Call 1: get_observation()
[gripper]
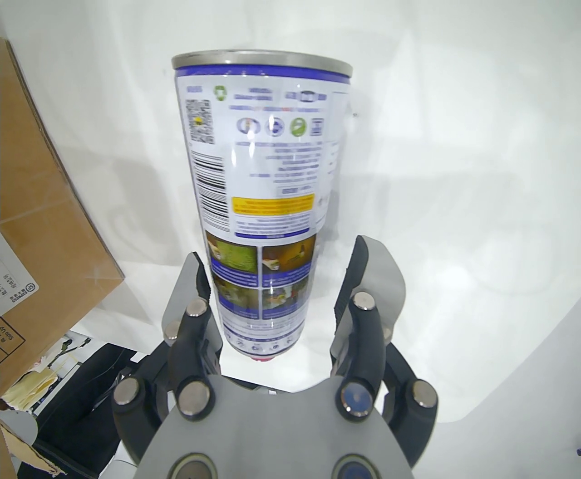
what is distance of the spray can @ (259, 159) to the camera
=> approx. 7.9 cm
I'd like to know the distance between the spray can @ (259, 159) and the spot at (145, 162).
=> approx. 13.1 cm
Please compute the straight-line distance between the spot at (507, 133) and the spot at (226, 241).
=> approx. 14.5 cm
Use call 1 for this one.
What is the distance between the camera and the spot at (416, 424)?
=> approx. 6.3 cm
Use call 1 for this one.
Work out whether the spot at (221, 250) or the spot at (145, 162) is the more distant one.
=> the spot at (145, 162)
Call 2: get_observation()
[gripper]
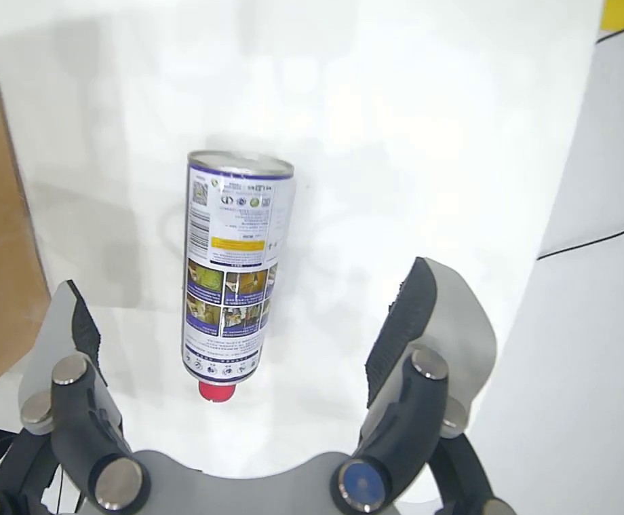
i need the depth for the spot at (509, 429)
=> approx. 103.8 cm
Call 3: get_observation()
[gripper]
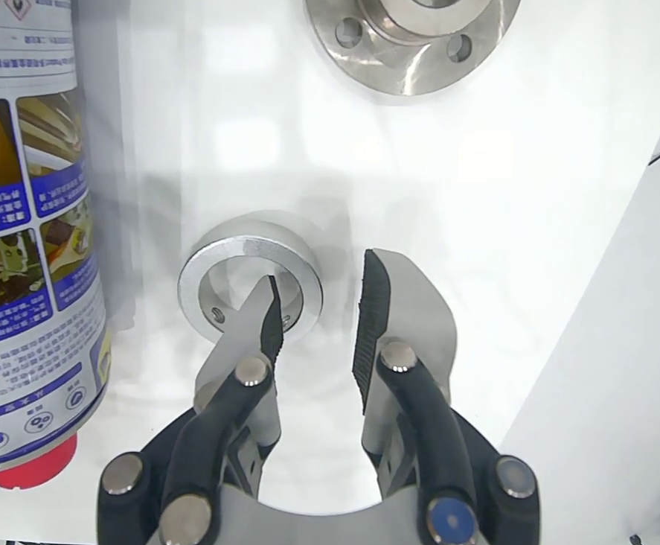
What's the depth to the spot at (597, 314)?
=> approx. 86.6 cm
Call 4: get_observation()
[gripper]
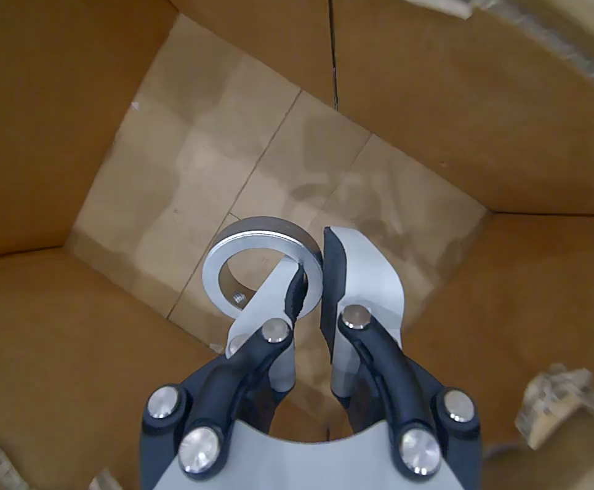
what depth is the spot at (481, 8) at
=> approx. 6.2 cm
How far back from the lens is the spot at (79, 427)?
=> approx. 17.1 cm
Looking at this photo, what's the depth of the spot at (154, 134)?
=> approx. 24.7 cm
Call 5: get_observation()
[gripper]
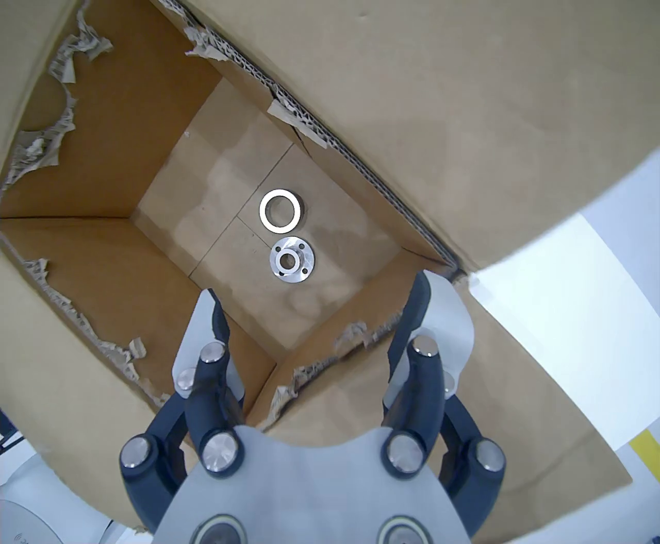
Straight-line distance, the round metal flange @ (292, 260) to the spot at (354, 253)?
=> approx. 7.8 cm
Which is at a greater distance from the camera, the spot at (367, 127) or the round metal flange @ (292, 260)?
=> the round metal flange @ (292, 260)
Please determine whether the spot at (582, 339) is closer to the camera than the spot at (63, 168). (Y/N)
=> N
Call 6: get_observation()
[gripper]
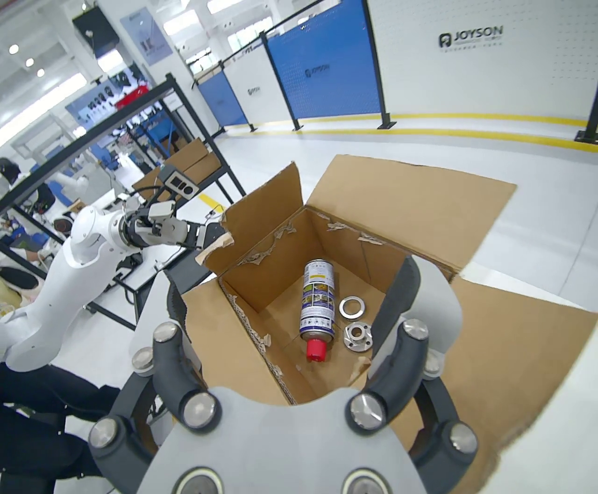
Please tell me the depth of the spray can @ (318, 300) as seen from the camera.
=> approx. 43.6 cm
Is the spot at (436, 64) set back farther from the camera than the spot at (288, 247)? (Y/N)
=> Y
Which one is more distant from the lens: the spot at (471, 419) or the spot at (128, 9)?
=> the spot at (128, 9)
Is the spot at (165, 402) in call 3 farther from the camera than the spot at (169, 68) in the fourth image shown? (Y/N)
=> N
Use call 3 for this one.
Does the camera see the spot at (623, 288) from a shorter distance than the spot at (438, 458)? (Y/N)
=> N
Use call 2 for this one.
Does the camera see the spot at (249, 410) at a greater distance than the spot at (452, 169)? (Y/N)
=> Y
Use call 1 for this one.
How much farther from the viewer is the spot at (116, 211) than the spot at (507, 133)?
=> approx. 9.9 cm
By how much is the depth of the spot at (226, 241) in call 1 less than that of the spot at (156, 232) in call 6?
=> 24.2 cm
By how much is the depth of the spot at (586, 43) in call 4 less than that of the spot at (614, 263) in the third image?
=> 73.5 cm
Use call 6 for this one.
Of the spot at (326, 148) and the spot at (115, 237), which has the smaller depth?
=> the spot at (115, 237)
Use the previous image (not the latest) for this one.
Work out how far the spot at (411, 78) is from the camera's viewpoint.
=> approx. 10.4 cm
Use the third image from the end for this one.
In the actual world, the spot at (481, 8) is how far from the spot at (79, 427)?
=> approx. 25.0 cm
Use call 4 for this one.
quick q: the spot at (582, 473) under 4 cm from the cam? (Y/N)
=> N
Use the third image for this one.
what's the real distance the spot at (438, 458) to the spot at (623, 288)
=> approx. 102.7 cm
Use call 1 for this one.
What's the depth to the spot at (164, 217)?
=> approx. 18.8 cm
